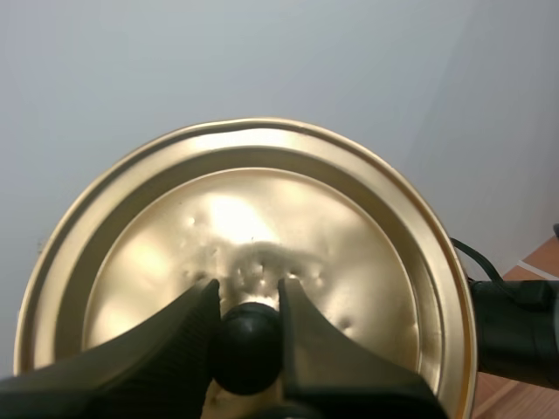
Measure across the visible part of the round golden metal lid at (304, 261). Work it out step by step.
Actual span ≈ 15.8 cm
Edge pixels: (52, 236), (464, 278)
Apparent span = √((464 - 52)² + (278 - 236)²) = 414 px
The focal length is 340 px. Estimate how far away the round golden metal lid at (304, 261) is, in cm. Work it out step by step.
Distance = focal length × actual span / apparent span = 340 × 15.8 / 414 = 13.0 cm
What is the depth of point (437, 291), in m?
0.131
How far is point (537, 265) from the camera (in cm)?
61.4
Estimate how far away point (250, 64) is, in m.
0.358
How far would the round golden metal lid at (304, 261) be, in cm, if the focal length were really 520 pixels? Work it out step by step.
Distance = focal length × actual span / apparent span = 520 × 15.8 / 414 = 19.8 cm
